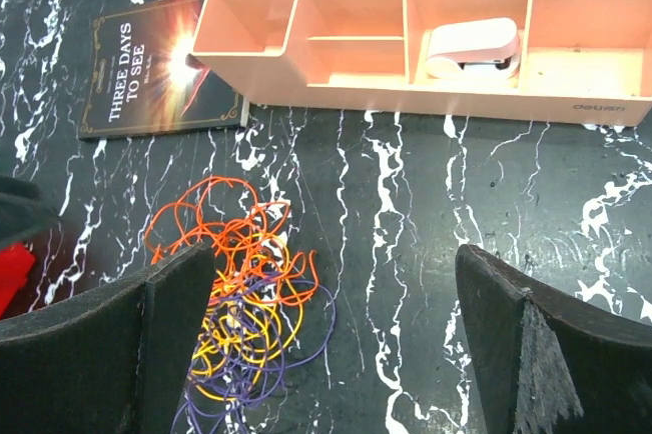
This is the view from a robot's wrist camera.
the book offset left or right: Left: 19.1 cm
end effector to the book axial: 29.2 cm
